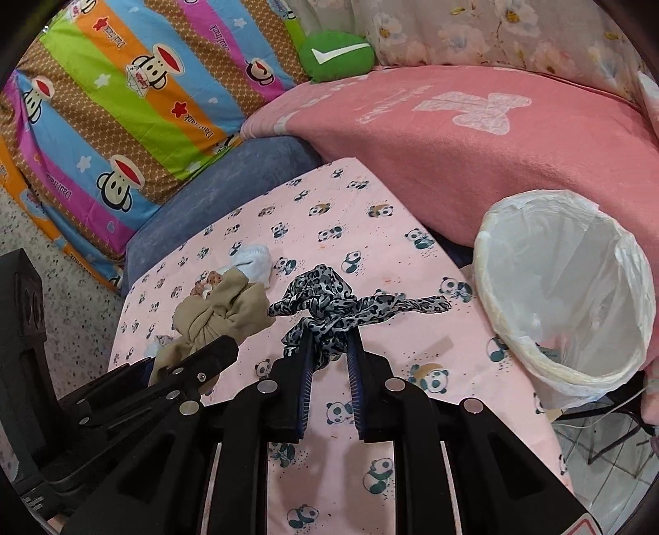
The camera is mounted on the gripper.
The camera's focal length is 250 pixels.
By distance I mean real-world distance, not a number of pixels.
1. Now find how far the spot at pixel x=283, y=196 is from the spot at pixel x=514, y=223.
39.2 centimetres
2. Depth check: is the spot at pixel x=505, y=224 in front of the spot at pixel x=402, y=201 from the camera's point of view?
yes
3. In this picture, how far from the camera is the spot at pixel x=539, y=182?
25.5 centimetres
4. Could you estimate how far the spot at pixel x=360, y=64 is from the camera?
86.1 centimetres
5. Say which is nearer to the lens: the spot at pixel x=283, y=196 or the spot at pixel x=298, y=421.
the spot at pixel x=298, y=421
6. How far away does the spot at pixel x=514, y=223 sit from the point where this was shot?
26.1 centimetres
